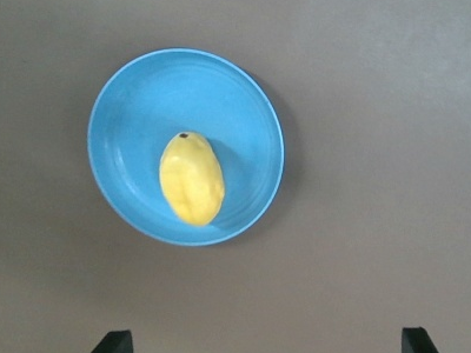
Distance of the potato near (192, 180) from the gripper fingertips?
27.0 centimeters.
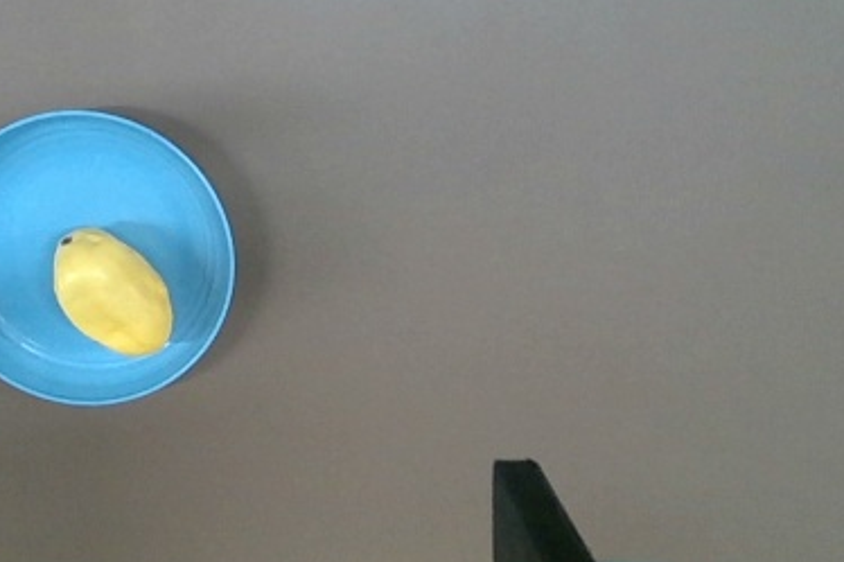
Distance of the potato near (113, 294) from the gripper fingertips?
38.0 centimeters.
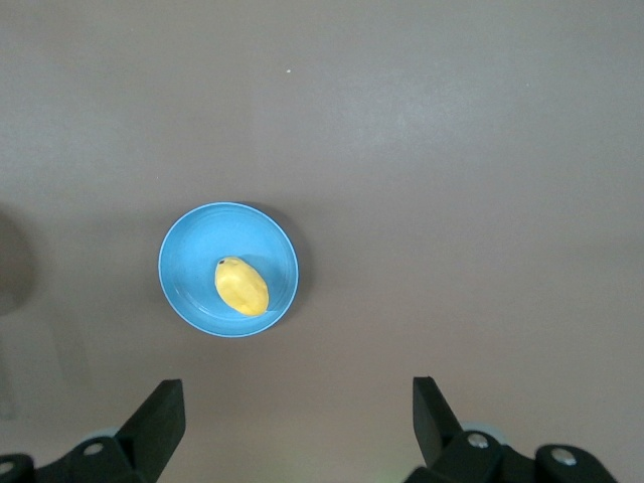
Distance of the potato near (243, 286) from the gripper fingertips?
36.4 centimeters.
